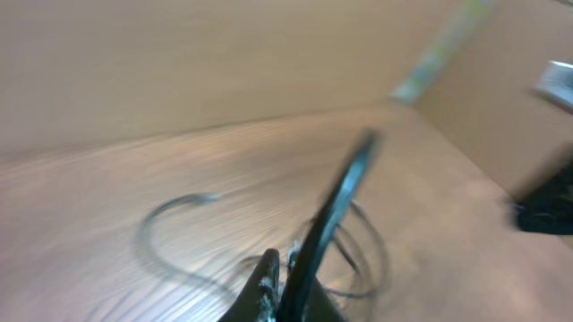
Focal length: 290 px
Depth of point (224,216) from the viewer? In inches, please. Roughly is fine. 19 inches
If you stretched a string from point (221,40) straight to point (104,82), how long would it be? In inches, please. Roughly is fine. 7 inches
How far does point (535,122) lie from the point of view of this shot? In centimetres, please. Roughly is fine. 79 centimetres
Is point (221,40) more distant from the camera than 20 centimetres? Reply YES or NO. YES
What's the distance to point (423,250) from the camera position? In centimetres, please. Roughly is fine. 59 centimetres
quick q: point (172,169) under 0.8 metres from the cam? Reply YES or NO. YES
